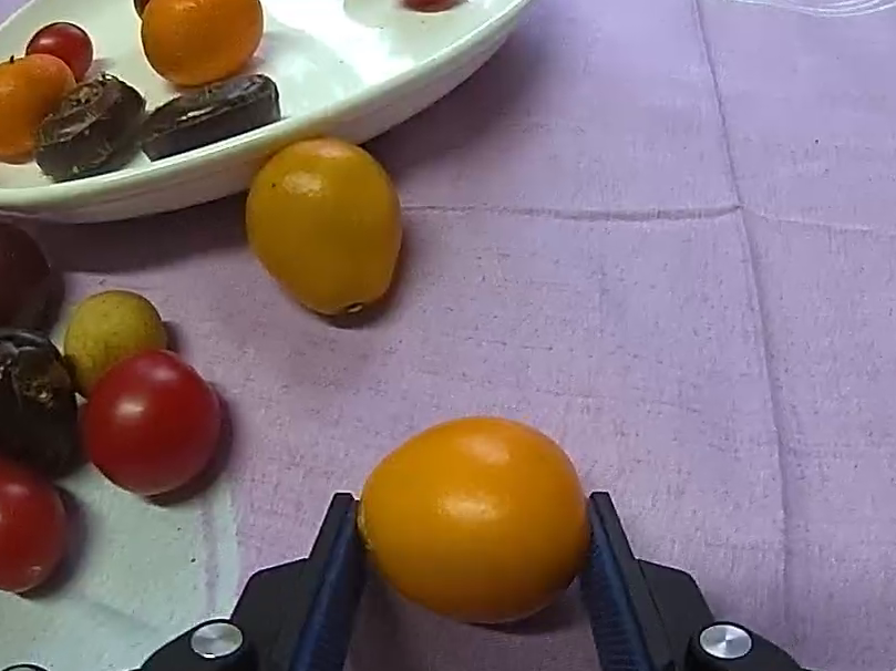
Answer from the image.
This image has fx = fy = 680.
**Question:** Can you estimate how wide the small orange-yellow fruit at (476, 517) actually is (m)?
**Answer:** I'd estimate 0.036 m.

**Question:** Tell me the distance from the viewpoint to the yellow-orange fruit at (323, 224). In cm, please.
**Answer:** The depth is 14.6 cm.

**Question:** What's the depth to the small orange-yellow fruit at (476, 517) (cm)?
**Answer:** Around 9.9 cm.

